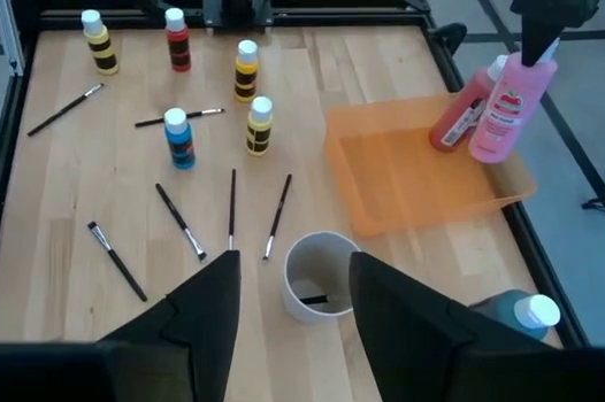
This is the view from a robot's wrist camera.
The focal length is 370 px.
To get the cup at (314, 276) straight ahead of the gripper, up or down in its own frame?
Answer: down
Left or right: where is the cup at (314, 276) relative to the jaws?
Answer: right
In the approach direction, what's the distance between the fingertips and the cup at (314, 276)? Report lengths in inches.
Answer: 12.2 in
